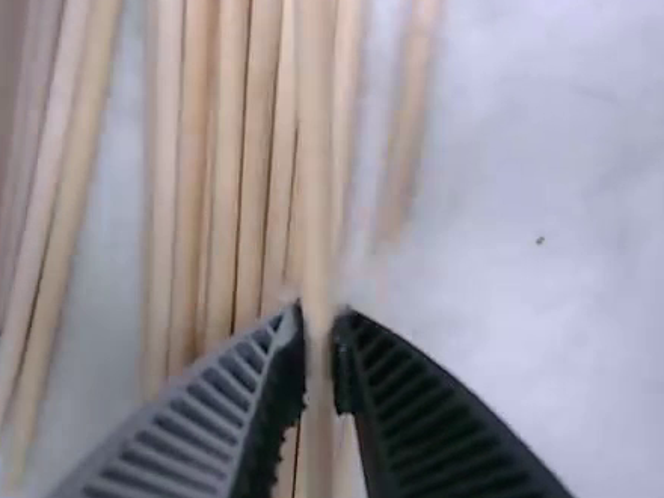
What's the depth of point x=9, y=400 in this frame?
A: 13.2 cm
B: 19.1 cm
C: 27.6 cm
B
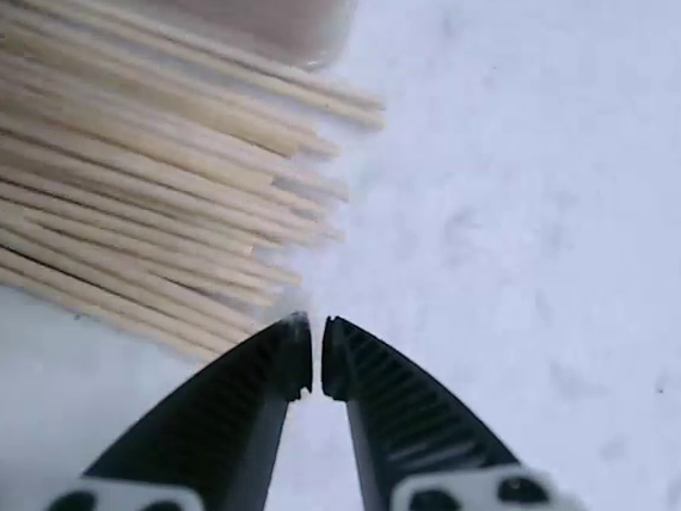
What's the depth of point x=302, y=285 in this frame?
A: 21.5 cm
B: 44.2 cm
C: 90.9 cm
A
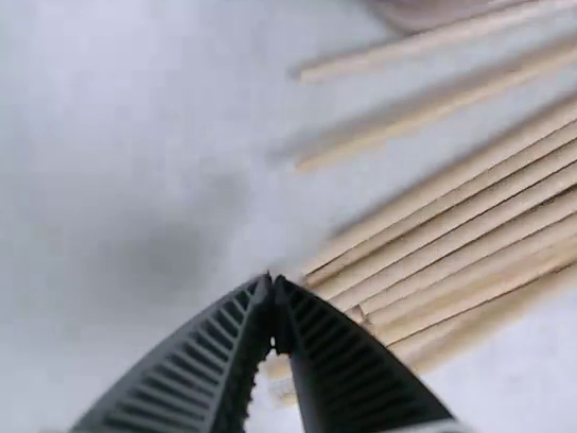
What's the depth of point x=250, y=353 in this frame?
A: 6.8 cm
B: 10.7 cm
B
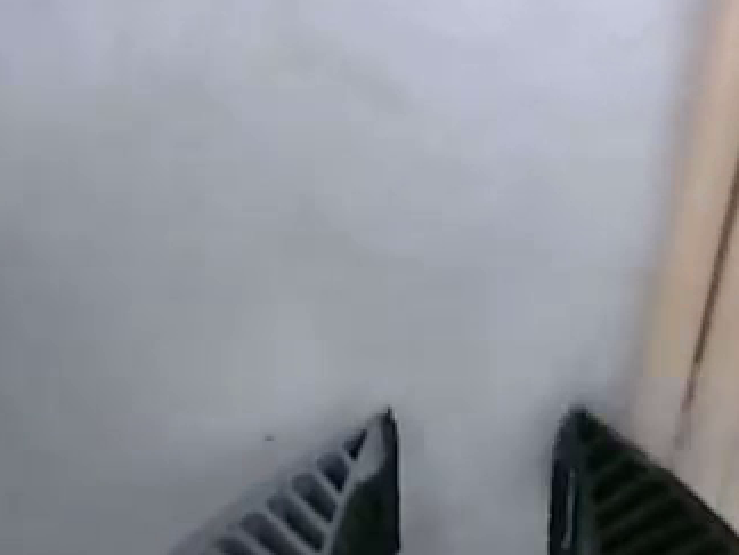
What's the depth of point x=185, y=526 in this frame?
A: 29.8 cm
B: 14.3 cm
B
